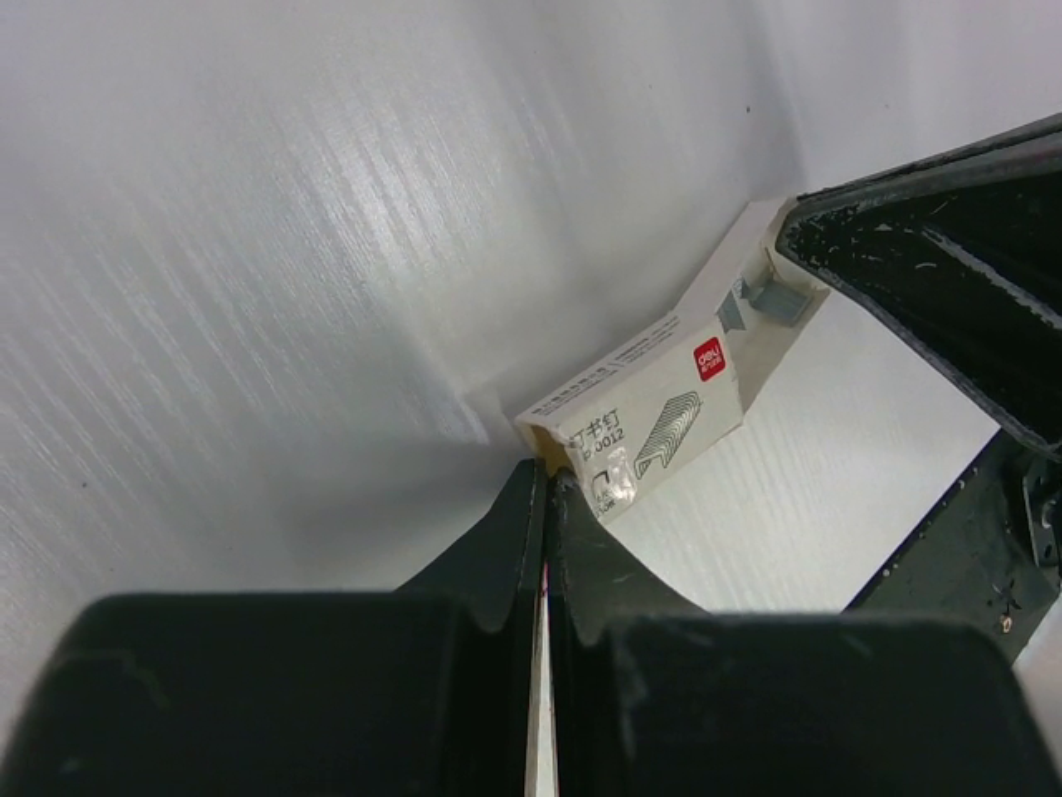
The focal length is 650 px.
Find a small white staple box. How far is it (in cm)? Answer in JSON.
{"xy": [639, 424], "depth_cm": 13.9}
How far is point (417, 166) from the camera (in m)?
0.13
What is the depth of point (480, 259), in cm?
13.6
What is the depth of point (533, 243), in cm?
14.2
